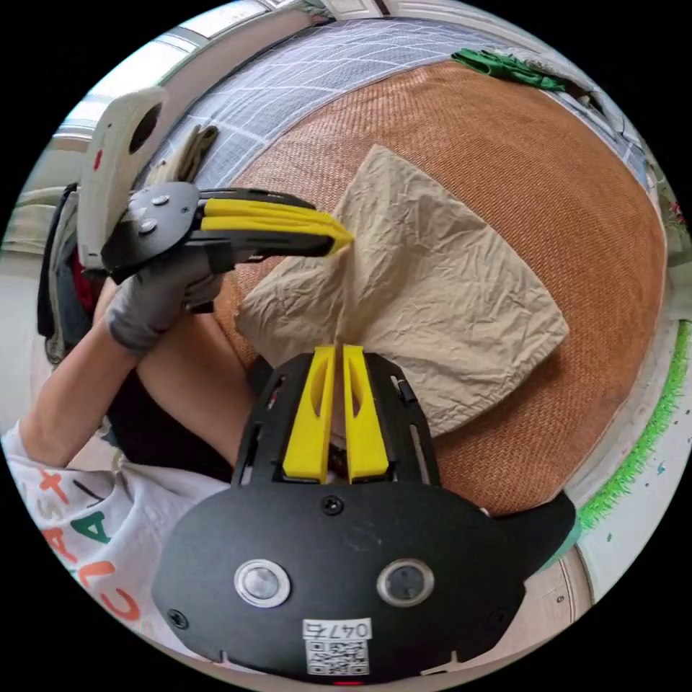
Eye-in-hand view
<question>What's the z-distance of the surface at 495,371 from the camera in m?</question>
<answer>around 0.167 m</answer>
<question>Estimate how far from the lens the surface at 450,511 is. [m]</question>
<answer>around 0.042 m</answer>
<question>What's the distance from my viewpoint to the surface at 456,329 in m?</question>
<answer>around 0.186 m</answer>
